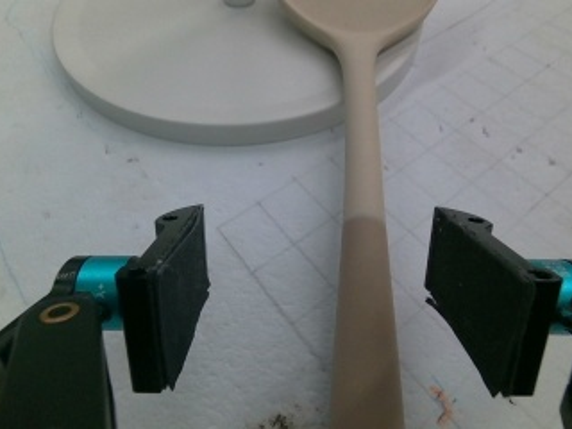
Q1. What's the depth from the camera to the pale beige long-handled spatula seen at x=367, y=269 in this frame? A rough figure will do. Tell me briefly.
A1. That's 0.10 m.

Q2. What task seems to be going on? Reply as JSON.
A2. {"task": "gripping the handle of a beige utensil"}

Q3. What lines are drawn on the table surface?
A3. Thin, faint lines form a grid of squares on it.

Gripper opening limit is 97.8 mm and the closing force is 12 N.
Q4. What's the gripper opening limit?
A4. The gripper opening limit is 97.8 mm.

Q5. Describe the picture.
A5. Two black gripper fingers are open on either side of a beige utensil's handle, with its head resting on a round, pale disc on a marked white surface.

